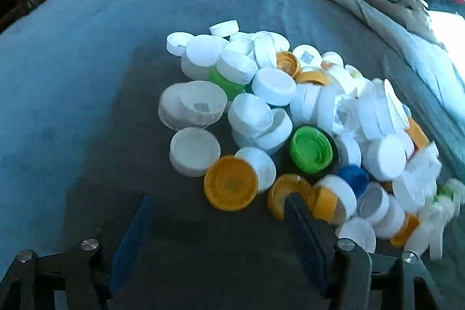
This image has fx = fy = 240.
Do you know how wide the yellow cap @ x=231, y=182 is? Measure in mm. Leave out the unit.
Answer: 30
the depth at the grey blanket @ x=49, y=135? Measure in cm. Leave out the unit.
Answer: 13.0
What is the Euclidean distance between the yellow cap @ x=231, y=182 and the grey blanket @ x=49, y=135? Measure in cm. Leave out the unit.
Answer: 12.1
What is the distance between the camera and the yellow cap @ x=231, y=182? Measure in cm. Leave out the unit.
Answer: 12.8
